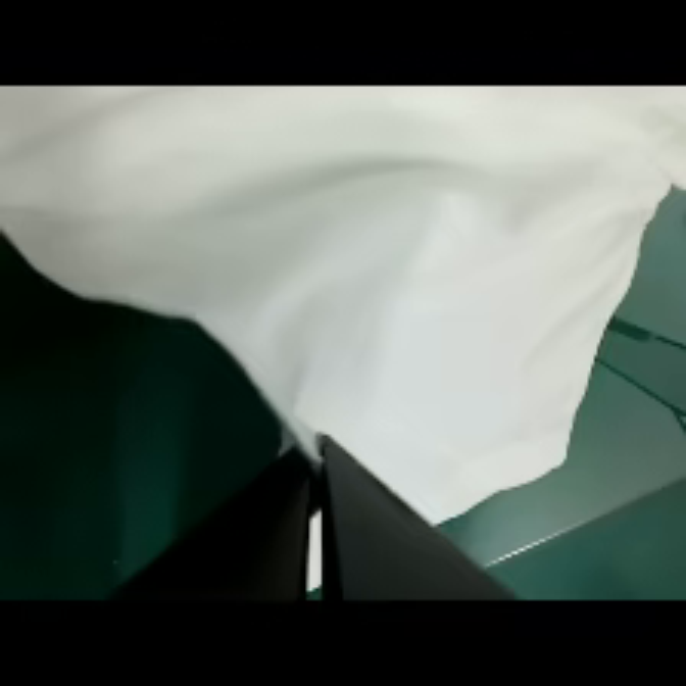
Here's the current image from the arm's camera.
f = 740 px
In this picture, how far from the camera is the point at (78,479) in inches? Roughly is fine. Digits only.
7

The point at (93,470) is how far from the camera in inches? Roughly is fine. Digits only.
7

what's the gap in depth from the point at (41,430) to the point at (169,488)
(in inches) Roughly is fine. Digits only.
1

